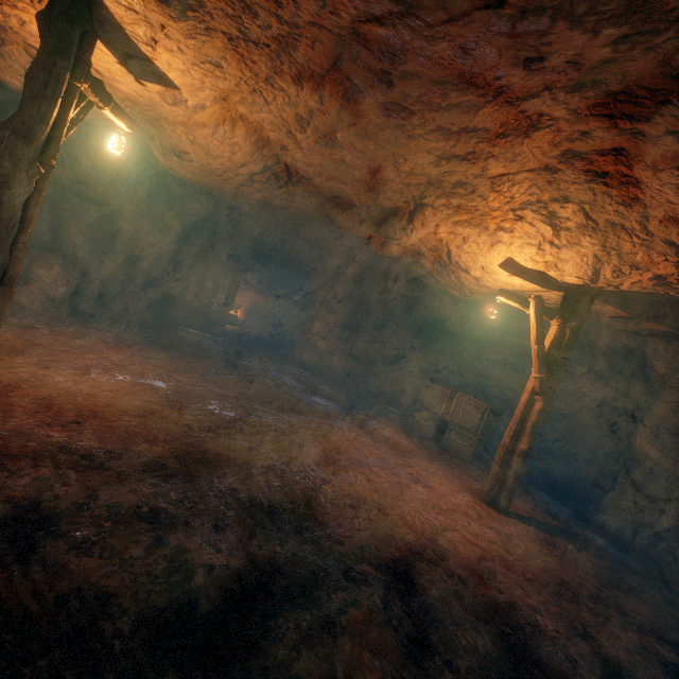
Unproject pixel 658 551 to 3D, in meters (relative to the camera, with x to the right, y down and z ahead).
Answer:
(6.87, 4.56, 7.32)

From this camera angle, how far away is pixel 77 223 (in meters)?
9.97

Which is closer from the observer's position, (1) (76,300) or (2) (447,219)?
(2) (447,219)

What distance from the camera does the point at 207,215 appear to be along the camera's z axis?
1338cm

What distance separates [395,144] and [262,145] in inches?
123

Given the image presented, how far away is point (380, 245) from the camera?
8.98 m

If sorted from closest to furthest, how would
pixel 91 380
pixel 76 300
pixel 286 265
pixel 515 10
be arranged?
pixel 515 10 → pixel 91 380 → pixel 76 300 → pixel 286 265

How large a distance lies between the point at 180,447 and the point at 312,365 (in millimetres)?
10181

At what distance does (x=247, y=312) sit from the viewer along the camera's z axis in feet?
76.6

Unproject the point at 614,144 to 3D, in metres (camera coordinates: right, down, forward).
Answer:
(3.17, -2.24, 3.91)

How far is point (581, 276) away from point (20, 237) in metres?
8.41

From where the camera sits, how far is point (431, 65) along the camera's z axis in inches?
149

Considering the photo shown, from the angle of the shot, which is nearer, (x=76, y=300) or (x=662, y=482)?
(x=662, y=482)

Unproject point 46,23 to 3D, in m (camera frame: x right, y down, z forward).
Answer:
(-3.21, -3.45, 3.71)

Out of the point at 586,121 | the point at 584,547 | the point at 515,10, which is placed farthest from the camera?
the point at 584,547

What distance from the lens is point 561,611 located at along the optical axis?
4250mm

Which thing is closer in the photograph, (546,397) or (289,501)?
(289,501)

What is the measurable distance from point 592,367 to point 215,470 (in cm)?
1135

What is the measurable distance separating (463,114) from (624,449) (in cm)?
951

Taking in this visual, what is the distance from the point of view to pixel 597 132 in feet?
12.7

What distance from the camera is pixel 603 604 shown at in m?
4.78

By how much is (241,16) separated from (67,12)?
190 cm

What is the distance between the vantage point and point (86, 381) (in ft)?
17.8
